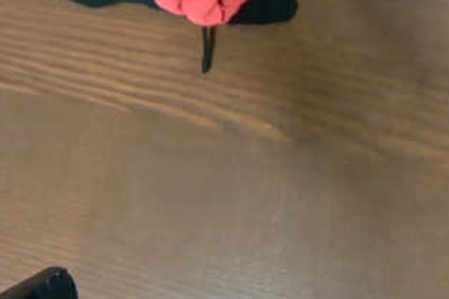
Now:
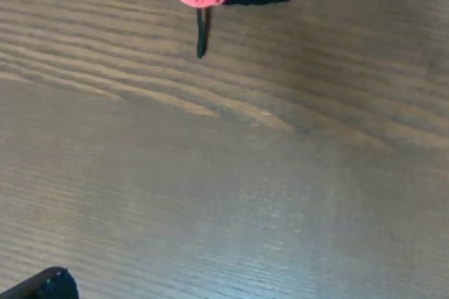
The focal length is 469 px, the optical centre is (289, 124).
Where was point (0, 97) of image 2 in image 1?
[15, 108]
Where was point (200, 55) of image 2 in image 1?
[205, 71]
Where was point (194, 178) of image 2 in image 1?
[198, 186]
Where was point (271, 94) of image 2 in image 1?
[271, 107]
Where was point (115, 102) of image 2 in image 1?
[124, 114]
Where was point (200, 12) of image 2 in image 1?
[206, 31]
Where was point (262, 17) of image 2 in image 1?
[263, 37]
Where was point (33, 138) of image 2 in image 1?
[46, 148]
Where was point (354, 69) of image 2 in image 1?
[349, 85]
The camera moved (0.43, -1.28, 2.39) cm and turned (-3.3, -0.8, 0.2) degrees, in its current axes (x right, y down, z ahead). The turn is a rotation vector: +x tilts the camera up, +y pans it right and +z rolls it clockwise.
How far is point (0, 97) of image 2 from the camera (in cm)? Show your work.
In image 1: (15, 108)
Lens distortion: small
Without the rotation = (15, 108) rotated by (3.3, 0.8, -0.2) degrees = (23, 82)
Shift in x = 23 - 0 = 23 px
Pixels from centre = 23 - 289 = -266 px
Depth = (focal length × move right - pixels from centre × move ahead) / shift = (469 × 0.43 - (-266) × 2.39) / 23 = (201.67 - (-635.74)) / 23 = 837.41 / 23 = 36.4 cm
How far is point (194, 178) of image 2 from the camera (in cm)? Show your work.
In image 1: (198, 186)
Lens distortion: small
Without the rotation = (198, 186) rotated by (3.3, 0.8, -0.2) degrees = (205, 159)
Shift in y = 159 - 178 = -19 px
Pixels from centre = 159 - 124 = 35 px
Depth = (focal length × move down - pixels from centre × move ahead) / shift = (469 × (-1.28) - 35 × 2.39) / (-19) = (-600.32 - 83.65) / (-19) = -683.97 / (-19) = 36.0 cm
